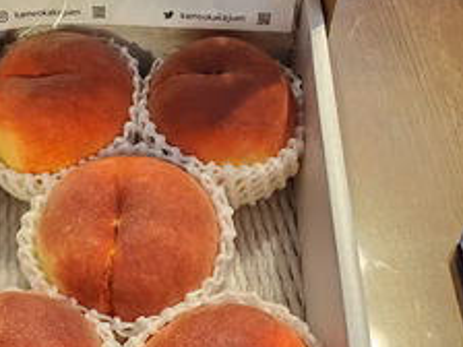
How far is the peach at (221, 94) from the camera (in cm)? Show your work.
Edge pixels: (146, 99), (293, 99)
True size ≈ 9.1 cm
Size in the image = 293 - 146 = 147 px
Focal length ≈ 620 px
Depth = focal length * true size / size in the image = 620 * 9.1 / 147 = 38.4 cm
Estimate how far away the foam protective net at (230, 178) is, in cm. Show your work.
Edge pixels: (140, 131), (303, 131)
True size ≈ 10.6 cm
Size in the image = 303 - 140 = 163 px
Depth = focal length * true size / size in the image = 620 * 10.6 / 163 = 40.3 cm
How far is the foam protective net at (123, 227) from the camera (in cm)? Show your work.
Edge pixels: (16, 245), (233, 245)
True size ≈ 12.1 cm
Size in the image = 233 - 16 = 217 px
Depth = focal length * true size / size in the image = 620 * 12.1 / 217 = 34.6 cm
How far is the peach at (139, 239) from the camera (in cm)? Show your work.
Edge pixels: (38, 237), (219, 237)
True size ≈ 9.7 cm
Size in the image = 219 - 38 = 181 px
Depth = focal length * true size / size in the image = 620 * 9.7 / 181 = 33.2 cm
